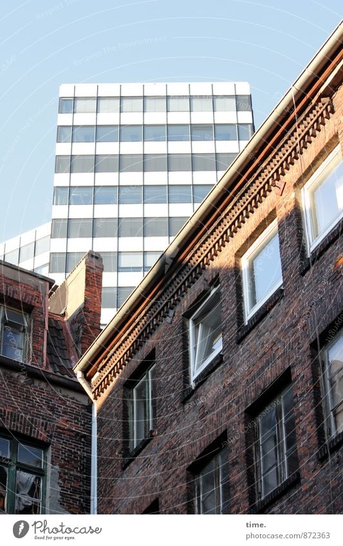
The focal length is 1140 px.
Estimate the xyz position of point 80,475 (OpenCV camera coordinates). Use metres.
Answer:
(-2.01, 4.48, 25.12)

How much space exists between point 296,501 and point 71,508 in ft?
27.1

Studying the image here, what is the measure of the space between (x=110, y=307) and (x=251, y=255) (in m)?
50.2

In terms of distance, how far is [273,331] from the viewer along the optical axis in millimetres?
19906

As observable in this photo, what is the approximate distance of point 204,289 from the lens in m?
23.2

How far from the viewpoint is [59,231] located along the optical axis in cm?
7719

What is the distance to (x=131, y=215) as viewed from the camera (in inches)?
3034

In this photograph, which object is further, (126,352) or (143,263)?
(143,263)

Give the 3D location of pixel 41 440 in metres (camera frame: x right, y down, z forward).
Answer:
(-2.86, 3.68, 24.97)

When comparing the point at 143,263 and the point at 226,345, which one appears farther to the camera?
the point at 143,263

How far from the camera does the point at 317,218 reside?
20.2 meters

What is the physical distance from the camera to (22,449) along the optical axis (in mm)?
24688

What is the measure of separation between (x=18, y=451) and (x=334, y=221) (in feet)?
30.3

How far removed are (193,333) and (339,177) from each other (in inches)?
203

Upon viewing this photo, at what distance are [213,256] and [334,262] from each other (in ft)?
16.2

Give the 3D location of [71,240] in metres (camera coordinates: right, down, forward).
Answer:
(-6.75, -2.16, 76.44)

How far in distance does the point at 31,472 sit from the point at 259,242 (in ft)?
23.8

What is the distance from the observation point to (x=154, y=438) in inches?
907

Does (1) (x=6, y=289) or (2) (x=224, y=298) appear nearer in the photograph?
(2) (x=224, y=298)

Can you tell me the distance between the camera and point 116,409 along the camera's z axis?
82.9ft

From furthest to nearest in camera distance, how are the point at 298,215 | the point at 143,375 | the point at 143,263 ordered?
the point at 143,263
the point at 143,375
the point at 298,215

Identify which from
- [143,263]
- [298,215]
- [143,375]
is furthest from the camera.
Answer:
[143,263]

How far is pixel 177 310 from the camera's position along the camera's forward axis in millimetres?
24000
